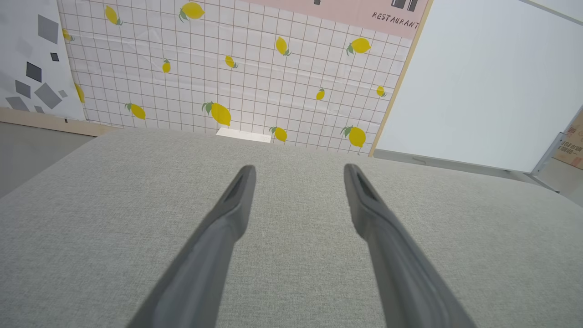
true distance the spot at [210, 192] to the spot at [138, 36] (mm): 810
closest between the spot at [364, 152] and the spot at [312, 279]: spot at [312, 279]
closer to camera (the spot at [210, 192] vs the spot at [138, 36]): spot at [210, 192]
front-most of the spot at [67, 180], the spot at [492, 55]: spot at [67, 180]
